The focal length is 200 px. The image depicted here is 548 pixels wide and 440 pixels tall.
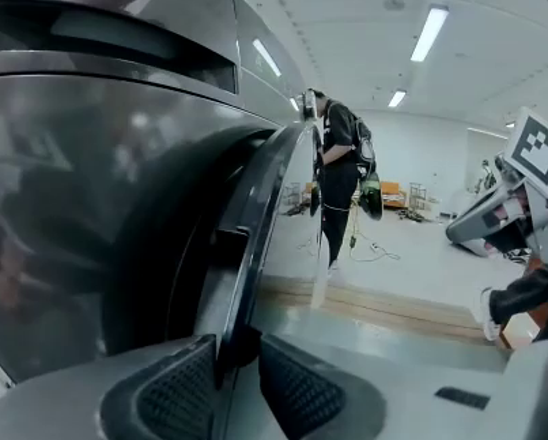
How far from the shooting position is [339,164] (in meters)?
1.530

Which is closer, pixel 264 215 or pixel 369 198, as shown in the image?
pixel 264 215

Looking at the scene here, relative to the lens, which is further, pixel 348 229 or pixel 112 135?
pixel 348 229

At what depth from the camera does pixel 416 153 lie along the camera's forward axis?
16.147 ft

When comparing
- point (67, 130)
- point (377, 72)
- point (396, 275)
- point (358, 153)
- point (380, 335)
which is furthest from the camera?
point (377, 72)

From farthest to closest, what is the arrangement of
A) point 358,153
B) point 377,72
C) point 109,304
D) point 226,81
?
point 377,72 → point 358,153 → point 226,81 → point 109,304

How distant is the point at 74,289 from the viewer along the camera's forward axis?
0.211 feet

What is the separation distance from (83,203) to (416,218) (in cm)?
563.6

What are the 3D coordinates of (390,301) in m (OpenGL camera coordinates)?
(0.807, -0.533, -1.275)

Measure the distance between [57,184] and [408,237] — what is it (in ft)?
12.932

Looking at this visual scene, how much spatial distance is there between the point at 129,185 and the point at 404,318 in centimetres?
139.0

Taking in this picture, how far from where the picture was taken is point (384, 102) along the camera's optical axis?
4588 millimetres

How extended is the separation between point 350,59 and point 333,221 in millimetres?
3176

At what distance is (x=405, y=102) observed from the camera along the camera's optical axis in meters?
4.310

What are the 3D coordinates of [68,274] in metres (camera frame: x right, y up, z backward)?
(-0.092, -0.024, -0.063)

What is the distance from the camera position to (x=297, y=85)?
320 mm

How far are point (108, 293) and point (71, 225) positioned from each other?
40 millimetres

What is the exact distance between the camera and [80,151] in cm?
6.5

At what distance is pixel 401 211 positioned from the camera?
16.489ft

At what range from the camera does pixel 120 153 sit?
8.3 cm

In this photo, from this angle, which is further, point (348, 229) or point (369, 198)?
point (348, 229)

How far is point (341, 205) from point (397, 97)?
362.5 cm

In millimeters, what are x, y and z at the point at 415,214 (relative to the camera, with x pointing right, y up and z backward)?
(3465, 172, -4693)
